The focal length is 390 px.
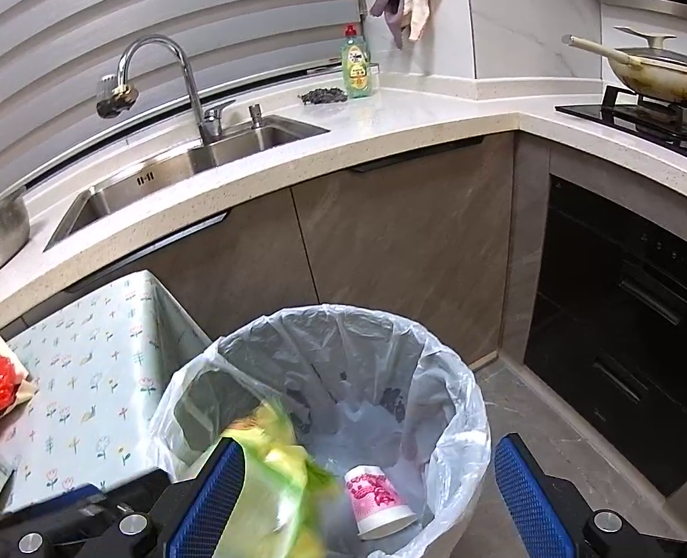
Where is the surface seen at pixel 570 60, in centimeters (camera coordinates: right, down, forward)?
(63.8, -67.6, 89.8)

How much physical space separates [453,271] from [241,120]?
712 millimetres

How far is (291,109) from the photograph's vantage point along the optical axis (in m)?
1.047

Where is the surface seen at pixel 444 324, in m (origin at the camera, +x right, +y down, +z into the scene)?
(0.255, 0.111, 0.973)

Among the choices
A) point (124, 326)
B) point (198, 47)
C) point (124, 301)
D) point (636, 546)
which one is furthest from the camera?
point (198, 47)

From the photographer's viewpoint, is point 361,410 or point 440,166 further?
point 440,166

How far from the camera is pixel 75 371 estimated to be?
372 millimetres

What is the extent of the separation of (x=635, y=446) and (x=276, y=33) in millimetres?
1497

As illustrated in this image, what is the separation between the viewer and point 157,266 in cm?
58.4

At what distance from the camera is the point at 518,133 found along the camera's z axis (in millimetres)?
769

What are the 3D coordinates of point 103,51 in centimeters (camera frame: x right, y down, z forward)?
(-66.4, -66.0, 81.5)

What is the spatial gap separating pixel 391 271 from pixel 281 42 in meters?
0.803

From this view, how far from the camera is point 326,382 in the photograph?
41.8 centimetres

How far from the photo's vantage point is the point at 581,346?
82.8 cm

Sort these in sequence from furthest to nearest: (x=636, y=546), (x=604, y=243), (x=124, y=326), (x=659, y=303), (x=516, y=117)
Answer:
1. (x=516, y=117)
2. (x=604, y=243)
3. (x=659, y=303)
4. (x=124, y=326)
5. (x=636, y=546)

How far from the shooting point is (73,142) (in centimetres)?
89.6

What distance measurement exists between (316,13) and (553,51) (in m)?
0.698

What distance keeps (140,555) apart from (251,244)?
1.994 feet

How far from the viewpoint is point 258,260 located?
2.189ft

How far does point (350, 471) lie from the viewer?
463 millimetres

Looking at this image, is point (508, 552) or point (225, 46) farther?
point (225, 46)

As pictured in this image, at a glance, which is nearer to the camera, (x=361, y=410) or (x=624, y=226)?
(x=361, y=410)

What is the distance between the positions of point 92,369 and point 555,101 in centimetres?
107.9
